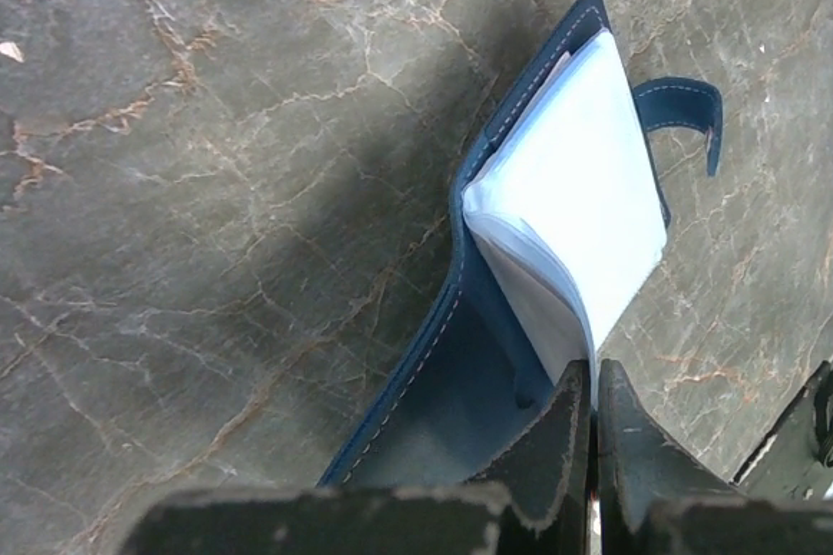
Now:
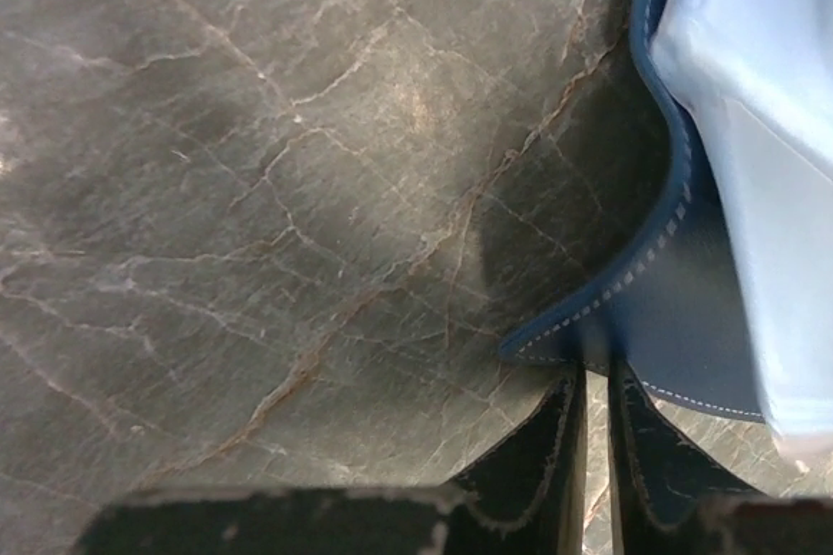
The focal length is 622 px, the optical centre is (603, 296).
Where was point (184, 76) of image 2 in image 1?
[203, 188]
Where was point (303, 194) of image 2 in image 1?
[270, 268]
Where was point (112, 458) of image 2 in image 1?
[103, 470]
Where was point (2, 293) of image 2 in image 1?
[54, 332]
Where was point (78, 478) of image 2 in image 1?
[74, 487]
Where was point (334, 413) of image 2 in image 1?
[276, 440]
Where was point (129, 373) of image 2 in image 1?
[129, 399]
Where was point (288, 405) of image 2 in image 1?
[242, 431]
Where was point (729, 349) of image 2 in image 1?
hidden
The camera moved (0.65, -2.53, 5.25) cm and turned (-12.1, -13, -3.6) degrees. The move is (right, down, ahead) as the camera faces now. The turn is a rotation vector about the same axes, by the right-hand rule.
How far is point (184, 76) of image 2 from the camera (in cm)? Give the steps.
Match in image 1: (203, 188)
Lens distortion: small
With the camera's turn undone = (203, 188) rotated by (12.1, 13, 3.6) degrees = (373, 45)
Shift in x = 373 - 184 = 189 px
Pixels from centre = 373 - 603 = -230 px
Depth = (focal length * move right - pixels from centre * move ahead) / shift = (622 * 0.65 - (-230) * 5.25) / 189 = (404.3 - (-1207.5)) / 189 = 1611.8 / 189 = 8.5 cm
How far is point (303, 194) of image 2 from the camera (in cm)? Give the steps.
Match in image 1: (270, 268)
Lens distortion: small
With the camera's turn undone = (270, 268) rotated by (12.1, 13, 3.6) degrees = (433, 125)
Shift in x = 433 - 303 = 130 px
Pixels from centre = 433 - 603 = -170 px
Depth = (focal length * move right - pixels from centre * move ahead) / shift = (622 * 0.65 - (-170) * 5.25) / 130 = (404.3 - (-892.5)) / 130 = 1296.8 / 130 = 10.0 cm
